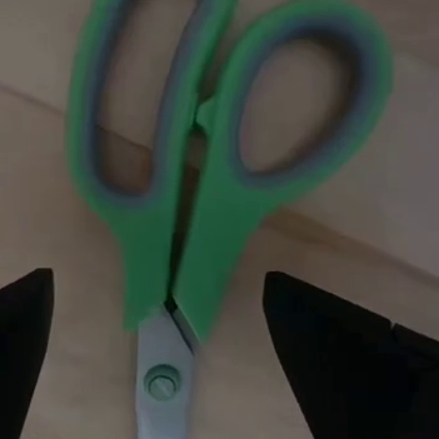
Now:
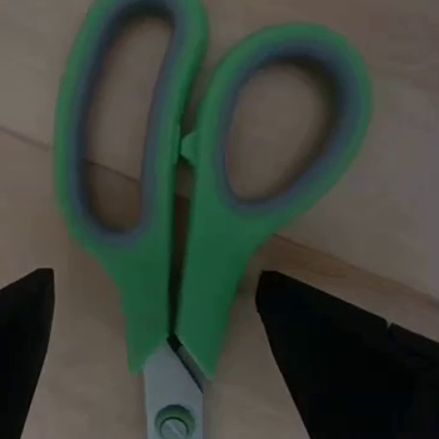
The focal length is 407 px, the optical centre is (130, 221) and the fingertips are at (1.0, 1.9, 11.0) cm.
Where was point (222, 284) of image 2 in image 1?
[223, 254]
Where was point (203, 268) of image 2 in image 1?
[206, 236]
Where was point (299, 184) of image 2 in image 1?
[309, 158]
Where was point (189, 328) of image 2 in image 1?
[186, 294]
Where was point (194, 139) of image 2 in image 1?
[211, 107]
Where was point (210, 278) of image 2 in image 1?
[212, 246]
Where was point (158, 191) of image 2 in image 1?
[168, 160]
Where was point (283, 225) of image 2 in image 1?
[291, 200]
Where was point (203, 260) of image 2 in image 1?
[207, 229]
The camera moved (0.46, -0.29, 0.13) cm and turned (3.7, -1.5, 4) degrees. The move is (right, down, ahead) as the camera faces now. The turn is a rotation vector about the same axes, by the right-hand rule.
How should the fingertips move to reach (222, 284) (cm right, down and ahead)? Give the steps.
Match in image 1: (223, 254)
Lens distortion: small
Corrected for the turn = (223, 254) rotated by (-3.7, 1.5, -4) degrees = (238, 274)
Disparity in x = 238 - 222 = 16 px
Pixels from centre = 238 - 130 = 108 px
Depth = (focal length × move right - pixels from centre × move ahead) / disparity = (407 × 0.46 - 108 × 0.13) / 16 = (187.22 - 14.04) / 16 = 173.18 / 16 = 10.8 cm
Right of the camera = (x - centre x) × depth / focal length = (222 - 130) × 10.8 / 407 = 2.4 cm
Down from the camera = (y - centre y) × depth / focal length = (284 - 221) × 10.8 / 407 = 1.7 cm
From the fingertips = (right, down, depth) - fingertips = (2.4, 1.7, 10.8) - (1.0, 1.9, 11.0) = (1.4, -0.2, -0.2) cm
Between the fingers? yes
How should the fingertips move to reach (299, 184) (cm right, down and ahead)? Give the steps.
Match in image 1: (309, 158)
Lens distortion: small
Corrected for the turn = (309, 158) rotated by (-3.7, 1.5, -4) degrees = (316, 171)
Disparity in x = 316 - 299 = 17 px
Pixels from centre = 316 - 130 = 186 px
Depth = (focal length × move right - pixels from centre × move ahead) / disparity = (407 × 0.46 - 186 × 0.13) / 17 = (187.22 - 24.18) / 17 = 163.04 / 17 = 9.6 cm
Right of the camera = (x - centre x) × depth / focal length = (299 - 130) × 9.6 / 407 = 4.0 cm
Down from the camera = (y - centre y) × depth / focal length = (184 - 221) × 9.6 / 407 = -0.9 cm
From the fingertips = (right, down, depth) - fingertips = (4.0, -0.9, 9.6) - (1.0, 1.9, 11.0) = (3.0, -2.8, -1.4) cm
Between the fingers? no
